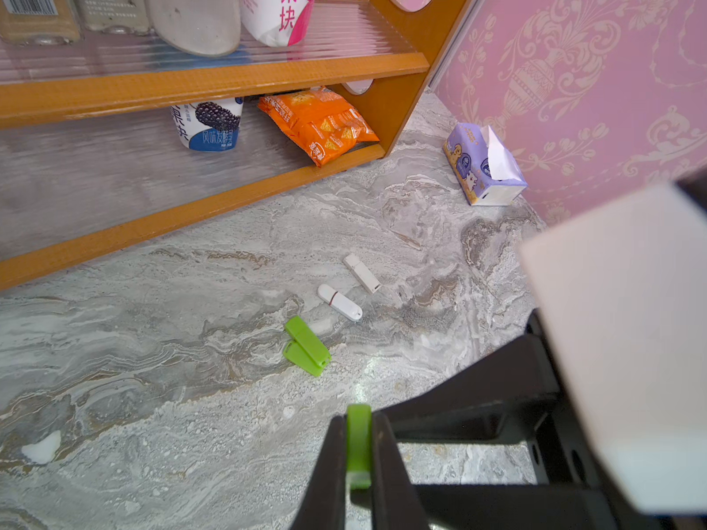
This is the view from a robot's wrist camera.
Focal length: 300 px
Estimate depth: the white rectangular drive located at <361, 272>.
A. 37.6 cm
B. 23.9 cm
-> A
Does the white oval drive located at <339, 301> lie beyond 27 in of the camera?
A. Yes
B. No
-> B
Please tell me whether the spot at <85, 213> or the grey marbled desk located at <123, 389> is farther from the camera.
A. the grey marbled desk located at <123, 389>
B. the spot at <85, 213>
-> B
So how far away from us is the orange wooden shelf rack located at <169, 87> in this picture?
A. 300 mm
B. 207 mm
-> B
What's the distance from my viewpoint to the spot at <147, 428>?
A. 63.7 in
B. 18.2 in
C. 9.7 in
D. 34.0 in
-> C
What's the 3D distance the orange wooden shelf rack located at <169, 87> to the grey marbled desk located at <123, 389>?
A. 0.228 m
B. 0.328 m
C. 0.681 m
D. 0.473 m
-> A
